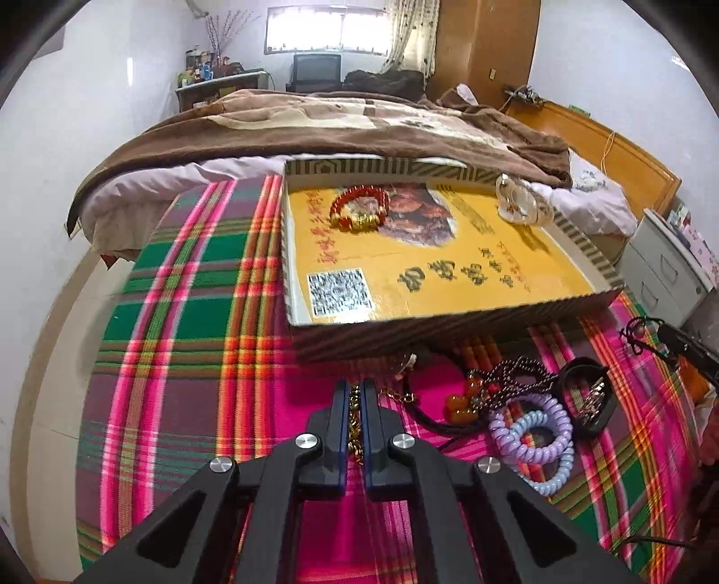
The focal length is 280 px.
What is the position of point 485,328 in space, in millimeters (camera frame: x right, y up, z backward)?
(79, -8, -157)

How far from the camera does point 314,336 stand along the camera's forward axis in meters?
0.13

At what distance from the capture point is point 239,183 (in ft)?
0.95

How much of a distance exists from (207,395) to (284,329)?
0.197ft

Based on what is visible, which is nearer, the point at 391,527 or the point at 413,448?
the point at 413,448

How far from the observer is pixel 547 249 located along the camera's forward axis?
0.838 feet

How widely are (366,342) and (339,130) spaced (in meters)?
0.72

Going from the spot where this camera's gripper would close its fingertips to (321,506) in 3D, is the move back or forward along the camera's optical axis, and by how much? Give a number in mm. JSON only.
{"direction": "back", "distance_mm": 30}

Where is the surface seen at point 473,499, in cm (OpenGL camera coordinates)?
(3.3, -5.3, -6.1)

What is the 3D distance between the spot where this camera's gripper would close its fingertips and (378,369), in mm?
24

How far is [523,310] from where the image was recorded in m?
0.15

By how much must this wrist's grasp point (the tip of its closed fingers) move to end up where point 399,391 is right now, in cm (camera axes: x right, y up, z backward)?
(2.3, -0.7, -1.2)

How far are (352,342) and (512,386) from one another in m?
0.10

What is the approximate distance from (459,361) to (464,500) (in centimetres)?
10.2

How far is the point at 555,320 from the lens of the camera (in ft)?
0.60

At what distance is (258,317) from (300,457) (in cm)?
11.1

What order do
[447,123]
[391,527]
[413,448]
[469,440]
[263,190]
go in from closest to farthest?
[413,448] < [391,527] < [469,440] < [263,190] < [447,123]

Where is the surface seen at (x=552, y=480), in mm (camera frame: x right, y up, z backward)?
(107, -91, -101)

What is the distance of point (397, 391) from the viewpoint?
0.14 m

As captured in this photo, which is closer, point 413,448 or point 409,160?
point 413,448

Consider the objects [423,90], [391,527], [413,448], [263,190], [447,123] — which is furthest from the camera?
[423,90]

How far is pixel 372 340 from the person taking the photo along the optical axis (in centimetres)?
13.9

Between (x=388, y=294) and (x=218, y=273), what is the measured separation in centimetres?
12.7

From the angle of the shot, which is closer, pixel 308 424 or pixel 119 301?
pixel 308 424

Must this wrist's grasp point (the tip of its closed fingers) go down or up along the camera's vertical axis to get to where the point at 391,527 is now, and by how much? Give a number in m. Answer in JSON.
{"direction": "down", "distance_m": 0.061}

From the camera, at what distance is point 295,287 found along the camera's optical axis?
18.2 centimetres

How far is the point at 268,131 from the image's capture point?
58.8 cm
